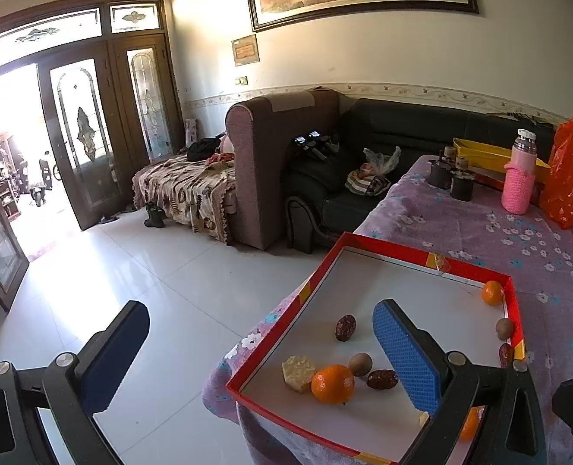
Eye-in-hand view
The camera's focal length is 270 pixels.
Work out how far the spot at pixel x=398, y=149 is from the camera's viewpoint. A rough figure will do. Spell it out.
One hundred thirty-two centimetres
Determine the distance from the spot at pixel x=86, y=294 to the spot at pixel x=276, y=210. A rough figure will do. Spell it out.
One hundred forty-two centimetres
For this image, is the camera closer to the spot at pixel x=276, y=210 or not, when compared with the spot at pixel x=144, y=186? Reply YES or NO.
YES
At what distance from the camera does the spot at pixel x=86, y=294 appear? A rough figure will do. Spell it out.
One hundred forty centimetres
